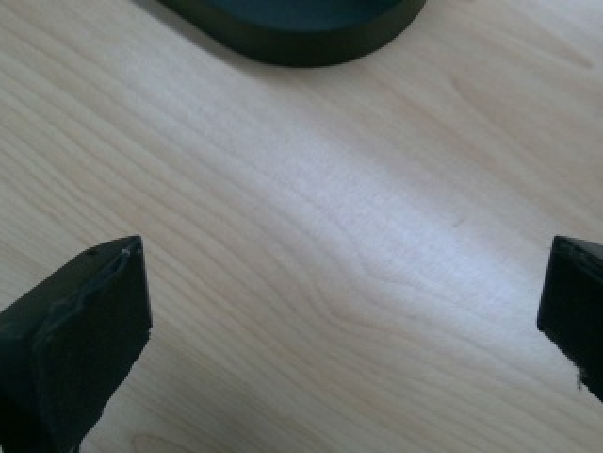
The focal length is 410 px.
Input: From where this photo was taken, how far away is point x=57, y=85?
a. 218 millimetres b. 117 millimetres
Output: a
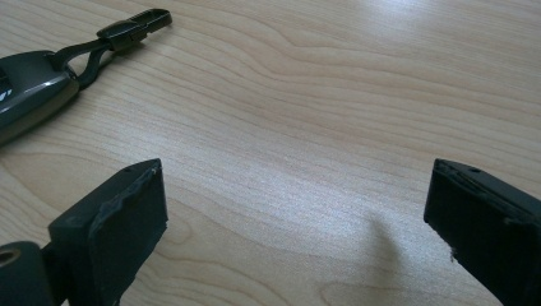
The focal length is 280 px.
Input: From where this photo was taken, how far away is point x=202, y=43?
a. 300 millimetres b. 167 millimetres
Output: b
